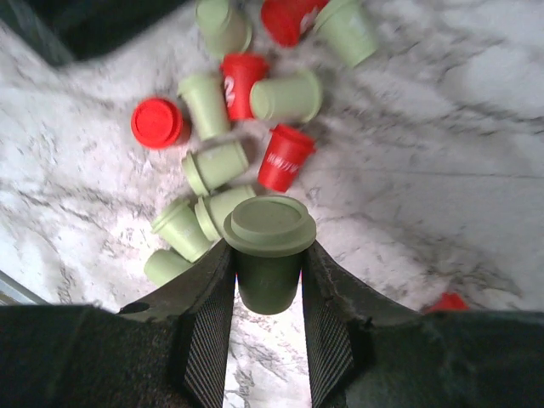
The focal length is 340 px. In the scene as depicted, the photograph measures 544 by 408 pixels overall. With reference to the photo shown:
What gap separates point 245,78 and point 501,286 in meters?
0.238

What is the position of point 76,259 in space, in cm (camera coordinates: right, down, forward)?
(-16.8, 4.6, 28.2)

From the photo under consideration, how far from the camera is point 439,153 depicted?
0.802 ft

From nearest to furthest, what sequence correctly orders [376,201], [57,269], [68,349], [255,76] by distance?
[68,349], [255,76], [376,201], [57,269]

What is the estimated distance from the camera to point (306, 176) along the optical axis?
0.843 ft

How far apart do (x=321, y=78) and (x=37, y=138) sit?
242 millimetres

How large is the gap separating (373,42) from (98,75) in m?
0.218

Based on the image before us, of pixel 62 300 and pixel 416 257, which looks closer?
pixel 416 257

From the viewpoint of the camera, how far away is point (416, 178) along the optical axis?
24.7 cm

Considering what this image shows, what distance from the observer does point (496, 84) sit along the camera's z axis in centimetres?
23.8

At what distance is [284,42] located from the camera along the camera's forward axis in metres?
0.234

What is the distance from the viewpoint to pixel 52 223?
0.283 metres

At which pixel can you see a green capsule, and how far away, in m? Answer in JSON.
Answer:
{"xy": [268, 251], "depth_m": 0.116}

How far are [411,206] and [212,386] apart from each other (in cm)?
20.4

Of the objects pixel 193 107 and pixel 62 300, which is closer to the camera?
pixel 193 107

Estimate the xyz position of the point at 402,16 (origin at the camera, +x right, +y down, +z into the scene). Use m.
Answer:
(0.095, -0.139, 0.243)

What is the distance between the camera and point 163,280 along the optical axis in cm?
24.4

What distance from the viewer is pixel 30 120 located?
0.923 feet
